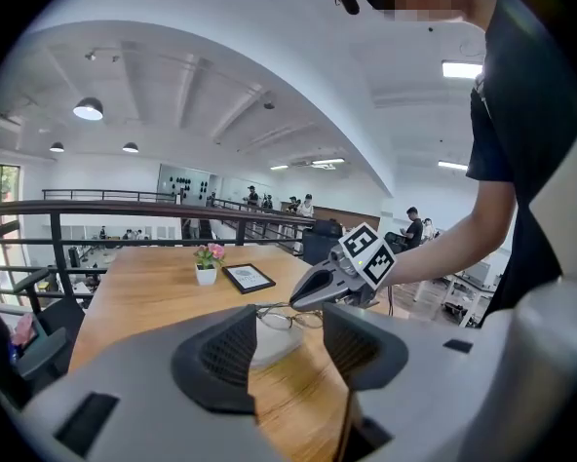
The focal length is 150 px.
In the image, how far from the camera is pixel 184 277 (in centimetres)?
47.2

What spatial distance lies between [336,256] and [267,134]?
16.050 ft

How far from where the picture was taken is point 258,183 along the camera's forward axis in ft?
18.517

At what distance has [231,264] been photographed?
675 mm

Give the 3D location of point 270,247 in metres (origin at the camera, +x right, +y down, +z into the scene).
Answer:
(-0.137, 0.122, 1.108)

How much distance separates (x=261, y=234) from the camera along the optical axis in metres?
3.085

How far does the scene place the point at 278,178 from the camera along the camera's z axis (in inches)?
225.49

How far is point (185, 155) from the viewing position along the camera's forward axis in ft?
14.127

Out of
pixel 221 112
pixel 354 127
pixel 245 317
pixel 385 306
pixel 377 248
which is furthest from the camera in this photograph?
pixel 221 112

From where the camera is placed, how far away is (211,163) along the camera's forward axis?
16.298ft

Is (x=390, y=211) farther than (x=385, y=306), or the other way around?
(x=390, y=211)

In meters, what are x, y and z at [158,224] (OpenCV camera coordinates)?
(-3.847, -0.205, 3.520)

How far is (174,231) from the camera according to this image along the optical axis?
11.028ft

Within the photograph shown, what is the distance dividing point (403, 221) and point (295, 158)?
13.811ft

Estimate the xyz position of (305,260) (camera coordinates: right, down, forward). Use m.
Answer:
(0.174, 0.304, 1.478)

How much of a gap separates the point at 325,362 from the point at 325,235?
131.5 cm

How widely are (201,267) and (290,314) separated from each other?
343 millimetres

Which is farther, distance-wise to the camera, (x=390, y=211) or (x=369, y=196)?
(x=369, y=196)

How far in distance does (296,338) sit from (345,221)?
508.6cm

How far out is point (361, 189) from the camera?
4604 millimetres

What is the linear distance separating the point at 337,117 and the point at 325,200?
156.40 inches

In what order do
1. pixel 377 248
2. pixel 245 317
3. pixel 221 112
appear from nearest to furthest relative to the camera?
pixel 245 317 → pixel 377 248 → pixel 221 112

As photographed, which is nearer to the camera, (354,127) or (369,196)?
(354,127)
